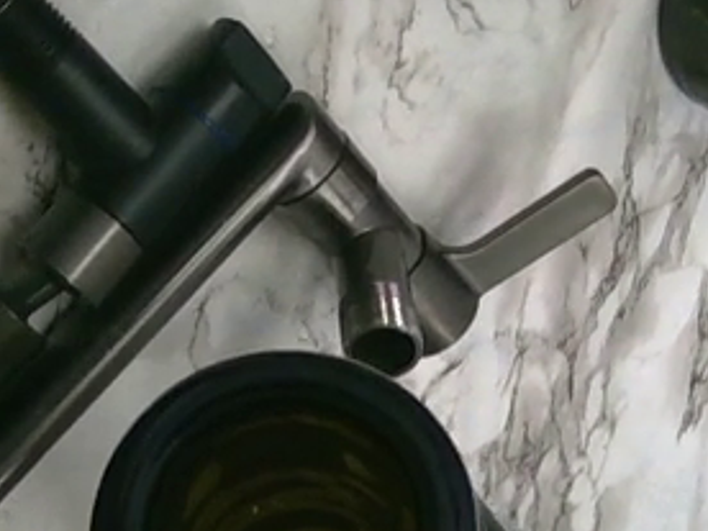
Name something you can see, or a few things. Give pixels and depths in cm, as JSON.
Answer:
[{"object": "dark metal fitting", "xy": [91, 301], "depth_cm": 23.5}]

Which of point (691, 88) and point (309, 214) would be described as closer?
point (309, 214)

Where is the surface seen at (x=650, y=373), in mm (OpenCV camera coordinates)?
(117, 43, 395)

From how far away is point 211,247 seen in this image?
249 millimetres

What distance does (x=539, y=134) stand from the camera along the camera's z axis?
1.079 feet

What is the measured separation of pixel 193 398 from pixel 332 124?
0.552ft

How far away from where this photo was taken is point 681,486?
0.43 m

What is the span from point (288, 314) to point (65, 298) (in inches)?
2.87

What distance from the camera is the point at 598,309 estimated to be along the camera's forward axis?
1.208ft

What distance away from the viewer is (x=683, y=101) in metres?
0.36

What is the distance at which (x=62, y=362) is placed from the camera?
24.3cm

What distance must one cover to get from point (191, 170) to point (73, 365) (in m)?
0.06

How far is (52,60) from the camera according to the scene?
0.741 feet

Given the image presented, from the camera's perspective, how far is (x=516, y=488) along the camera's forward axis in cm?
37.4

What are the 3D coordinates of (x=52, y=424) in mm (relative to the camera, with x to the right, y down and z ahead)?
(-73, 39, 242)

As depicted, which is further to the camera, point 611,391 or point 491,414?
point 611,391

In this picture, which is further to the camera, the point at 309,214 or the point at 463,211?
the point at 463,211

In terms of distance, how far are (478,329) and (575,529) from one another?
0.377 ft
